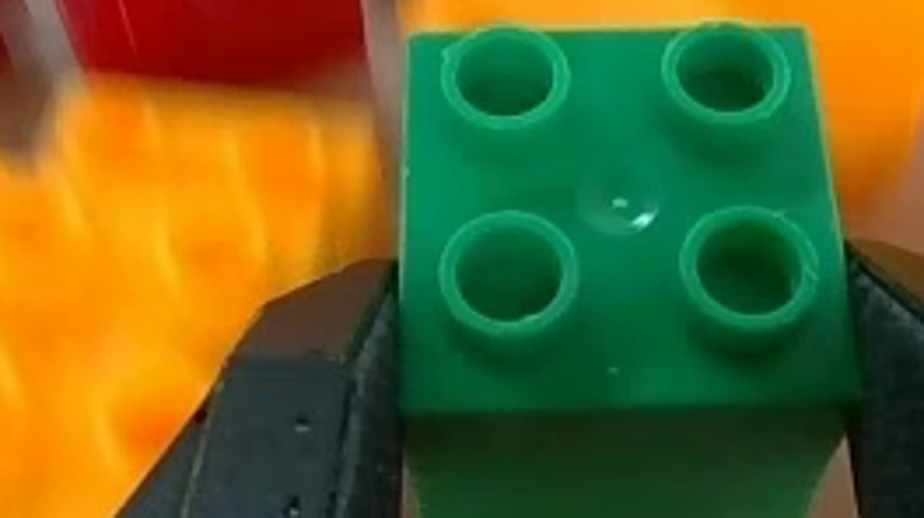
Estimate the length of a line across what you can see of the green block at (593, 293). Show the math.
Physical size ≈ 2.9 cm
Edges: (400, 299), (845, 286)
Size in the image = √((845 - 400)² + (299 - 286)²) = 445 px
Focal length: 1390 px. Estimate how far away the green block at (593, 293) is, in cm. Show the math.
Depth = focal length × physical size / size in the image = 1390 × 2.9 / 445 = 9.1 cm
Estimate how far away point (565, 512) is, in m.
0.104
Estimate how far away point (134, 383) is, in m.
0.106
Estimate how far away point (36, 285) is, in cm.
11.1
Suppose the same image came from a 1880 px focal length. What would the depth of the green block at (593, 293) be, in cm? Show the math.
Depth = focal length × physical size / size in the image = 1880 × 2.9 / 445 = 12.3 cm
